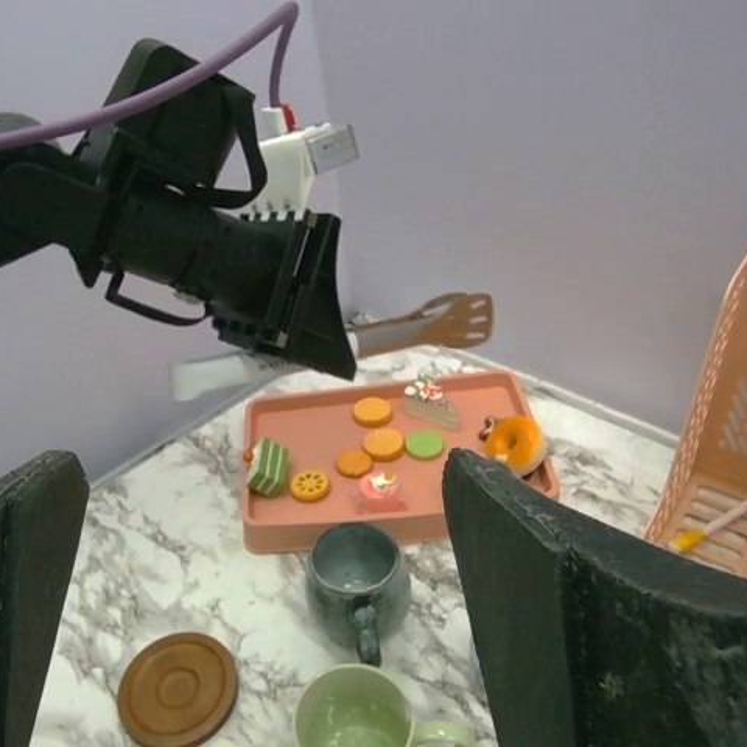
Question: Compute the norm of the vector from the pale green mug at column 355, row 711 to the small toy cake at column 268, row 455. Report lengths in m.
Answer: 0.308 metres

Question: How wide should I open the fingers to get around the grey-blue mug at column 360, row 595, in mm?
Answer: 97 millimetres

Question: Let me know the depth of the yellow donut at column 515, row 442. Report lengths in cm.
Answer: 73.9 centimetres

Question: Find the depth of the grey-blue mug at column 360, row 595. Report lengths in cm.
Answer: 56.5 centimetres

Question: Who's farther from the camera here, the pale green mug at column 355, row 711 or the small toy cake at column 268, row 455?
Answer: The small toy cake

